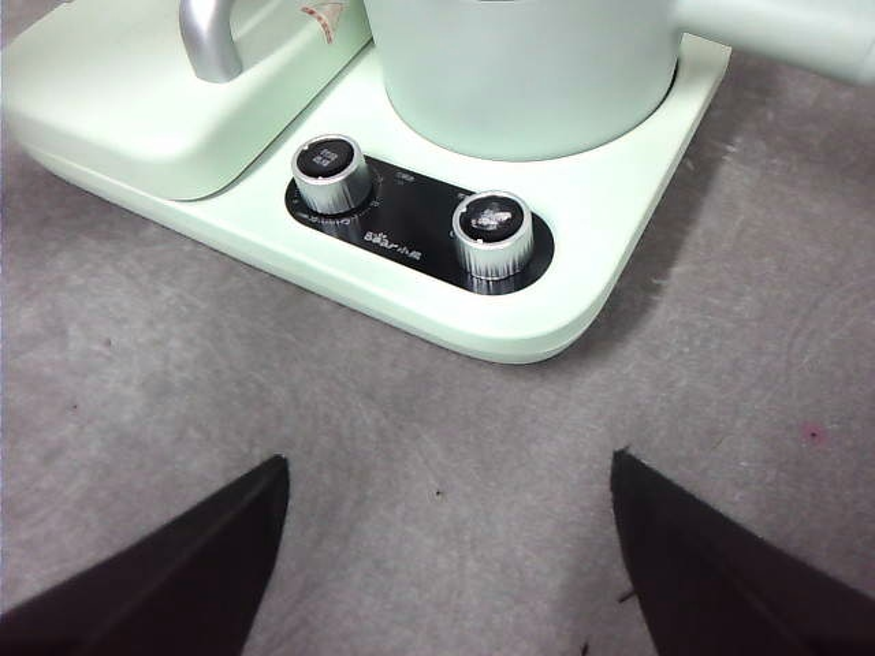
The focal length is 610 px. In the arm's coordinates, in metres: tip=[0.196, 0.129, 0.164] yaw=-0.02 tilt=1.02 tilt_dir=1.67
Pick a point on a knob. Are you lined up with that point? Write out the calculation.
Knob: pixel (330, 167)
Going straight down, the gripper lands at: (513, 626)
Error right in the picture ≈ -0.067 m
Error up in the picture ≈ 0.176 m
Picture right, in the arm's axes = (cos(yaw), sin(yaw)) = (cos(-0.02), sin(-0.02)) = (1.000, -0.020)
Picture up, in the arm's axes = (-sin(yaw), cos(yaw)) = (0.020, 1.000)
Move = error right × picture right + error up × picture up = -0.067 × (1.000, -0.020) + 0.176 × (0.020, 1.000) = (-0.063, 0.177) m
New position = tip + move = (0.196, 0.129) + (-0.063, 0.177) = (0.133, 0.306) m
Length of the move = √((-0.063)² + 0.177²) = 0.188 m
Lined up (within 0.02 m)? 0.188 ≥ 0.02, so no
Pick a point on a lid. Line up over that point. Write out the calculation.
Lid: pixel (104, 94)
Going straight down, the gripper lands at: (513, 626)
Error right in the picture ≈ -0.181 m
Error up in the picture ≈ 0.223 m
Picture right, in the arm's axes = (cos(yaw), sin(yaw)) = (cos(-0.02), sin(-0.02)) = (1.000, -0.020)
Picture up, in the arm's axes = (-sin(yaw), cos(yaw)) = (0.020, 1.000)
Move = error right × picture right + error up × picture up = -0.181 × (1.000, -0.020) + 0.223 × (0.020, 1.000) = (-0.177, 0.227) m
New position = tip + move = (0.196, 0.129) + (-0.177, 0.227) = (0.019, 0.356) m
Length of the move = √((-0.177)² + 0.227²) = 0.288 m
Lined up already (within 0.02 m)? 0.288 ≥ 0.02, so no
